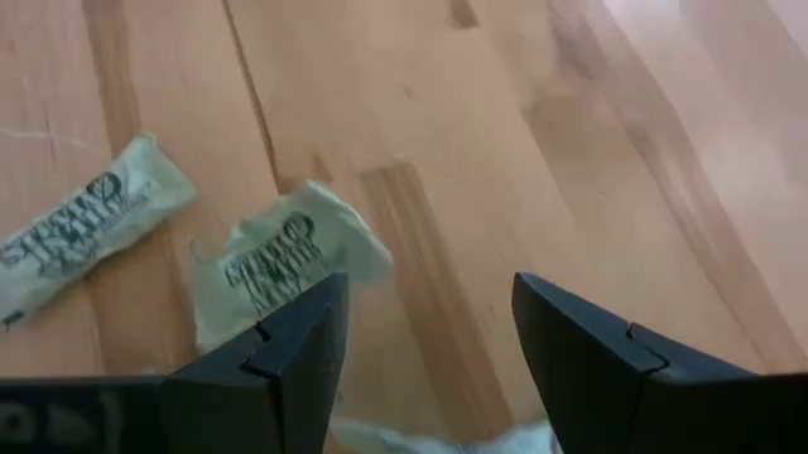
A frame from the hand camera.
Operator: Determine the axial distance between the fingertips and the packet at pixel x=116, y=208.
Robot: 14 millimetres forward.
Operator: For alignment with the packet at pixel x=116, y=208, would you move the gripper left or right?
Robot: Left, as far as I can tell.
